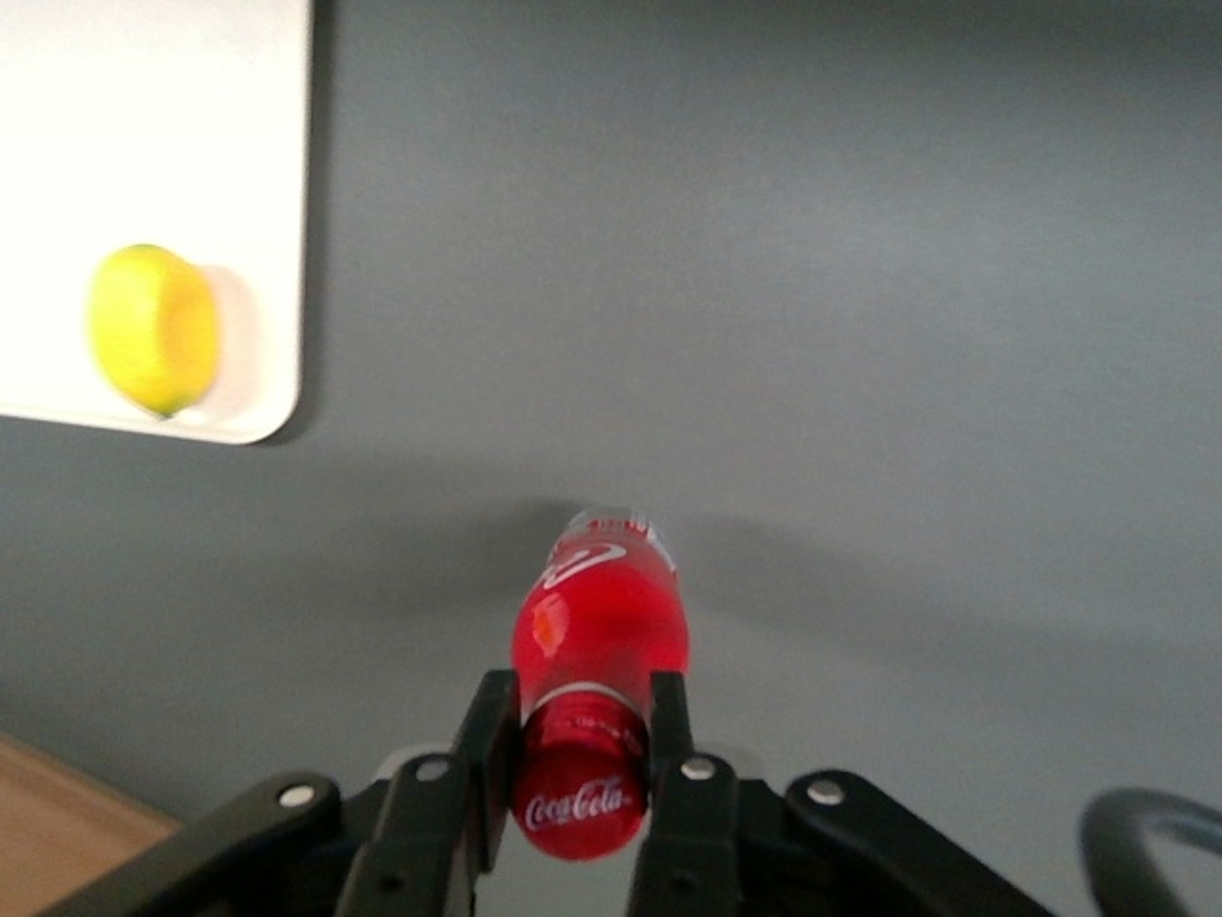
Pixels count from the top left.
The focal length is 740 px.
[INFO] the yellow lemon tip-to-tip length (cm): 7.9
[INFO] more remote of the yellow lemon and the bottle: yellow lemon
